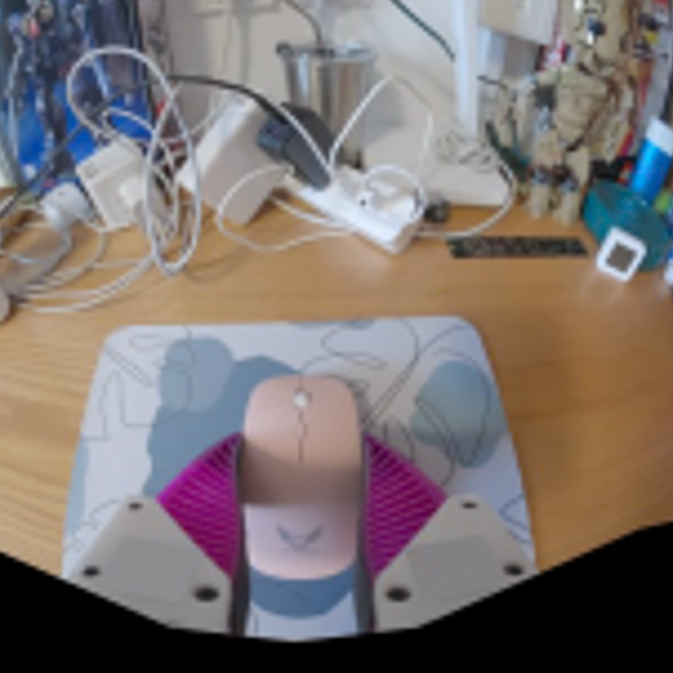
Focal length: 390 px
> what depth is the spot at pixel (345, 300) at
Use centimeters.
around 29 cm
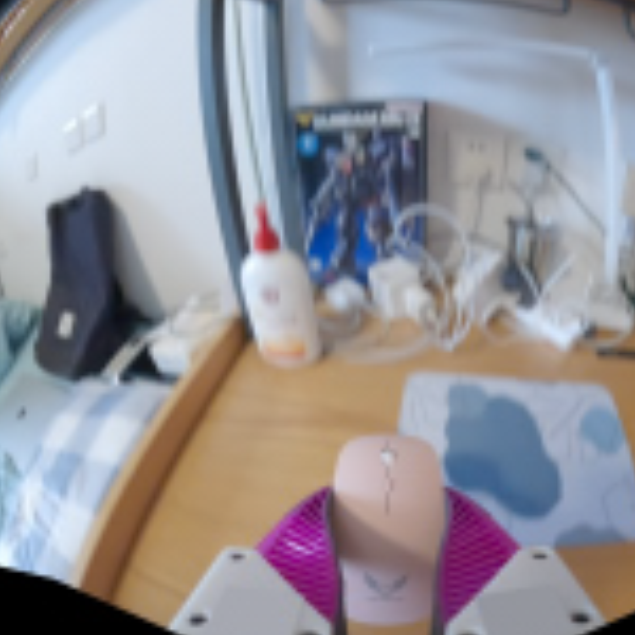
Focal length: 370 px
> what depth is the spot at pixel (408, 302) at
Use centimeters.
around 53 cm
